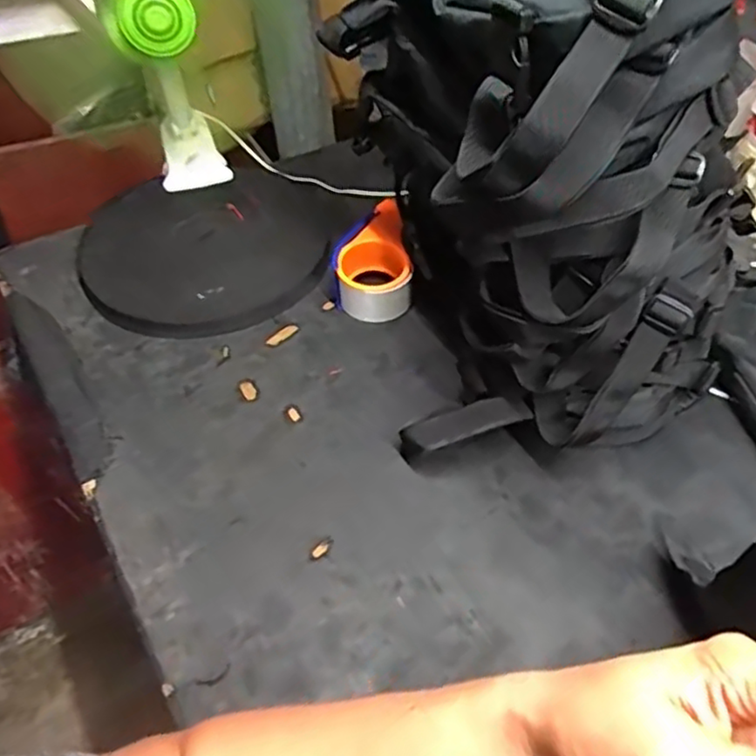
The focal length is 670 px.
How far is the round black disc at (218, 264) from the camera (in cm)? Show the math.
Edge pixels: (76, 270), (329, 242)
Physical span ~ 29.4 cm
Span in pixels = sqrt((329 - 76)**2 + (270 - 242)**2) = 255 px
Depth = focal length * physical span / span in pixels = 670 * 29.4 / 255 = 77.2 cm
